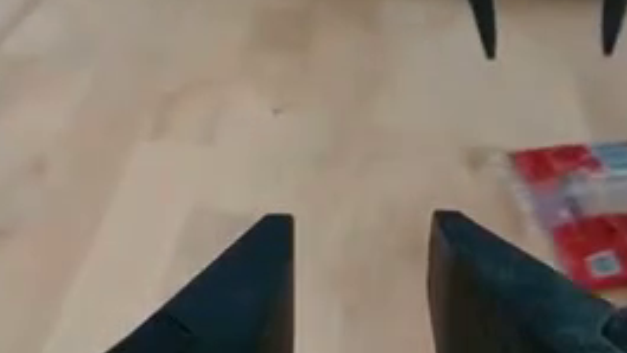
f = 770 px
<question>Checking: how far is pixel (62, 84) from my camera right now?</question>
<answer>The range from the camera to pixel (62, 84) is 51.6 centimeters.</answer>
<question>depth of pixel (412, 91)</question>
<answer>As far as I can tell, pixel (412, 91) is 51.6 centimeters from the camera.</answer>
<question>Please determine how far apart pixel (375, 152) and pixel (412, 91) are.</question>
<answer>Going straight from pixel (375, 152) to pixel (412, 91) covers 6.8 centimeters.</answer>
